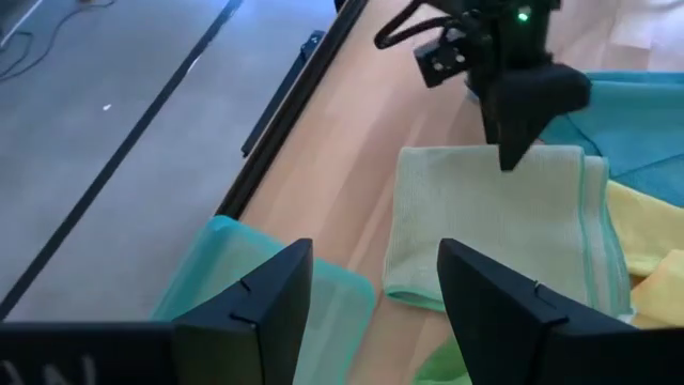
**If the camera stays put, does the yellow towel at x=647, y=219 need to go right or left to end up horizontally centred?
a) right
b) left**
b) left

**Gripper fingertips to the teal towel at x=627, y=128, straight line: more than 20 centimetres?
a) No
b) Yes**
b) Yes

